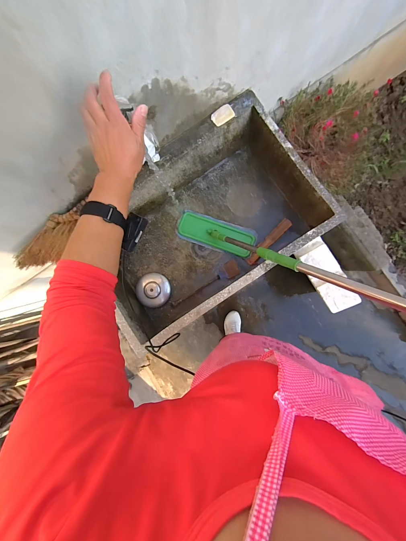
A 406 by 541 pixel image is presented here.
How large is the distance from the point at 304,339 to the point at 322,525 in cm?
136.5

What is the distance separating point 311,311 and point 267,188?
85.9 centimetres

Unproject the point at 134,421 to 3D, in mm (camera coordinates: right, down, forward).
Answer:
(-54, 120, 177)

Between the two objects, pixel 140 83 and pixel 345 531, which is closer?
pixel 345 531

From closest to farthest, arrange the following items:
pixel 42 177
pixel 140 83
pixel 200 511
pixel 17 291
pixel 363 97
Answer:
pixel 200 511 < pixel 140 83 < pixel 42 177 < pixel 363 97 < pixel 17 291

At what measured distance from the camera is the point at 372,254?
3.528ft

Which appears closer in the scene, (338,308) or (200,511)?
(200,511)

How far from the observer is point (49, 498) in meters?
0.13

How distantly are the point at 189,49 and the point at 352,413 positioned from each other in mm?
696

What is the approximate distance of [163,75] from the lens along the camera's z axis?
0.50 meters

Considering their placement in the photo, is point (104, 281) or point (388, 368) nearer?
point (104, 281)

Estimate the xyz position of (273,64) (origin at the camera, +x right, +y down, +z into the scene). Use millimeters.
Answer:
(204, -597, 645)

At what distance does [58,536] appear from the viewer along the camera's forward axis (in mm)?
115

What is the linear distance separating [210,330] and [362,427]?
1270 mm

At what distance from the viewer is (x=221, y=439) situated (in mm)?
185

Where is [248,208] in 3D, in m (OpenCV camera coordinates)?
(0.178, -0.245, 0.880)

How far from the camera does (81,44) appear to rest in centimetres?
37.6

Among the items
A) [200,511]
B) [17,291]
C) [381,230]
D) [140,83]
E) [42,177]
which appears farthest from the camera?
[381,230]

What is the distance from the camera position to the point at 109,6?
0.35 meters

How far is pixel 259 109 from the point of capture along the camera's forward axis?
2.232ft

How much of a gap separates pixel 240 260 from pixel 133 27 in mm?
671

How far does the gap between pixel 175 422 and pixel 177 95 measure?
68.8cm

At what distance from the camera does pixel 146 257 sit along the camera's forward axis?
3.020ft
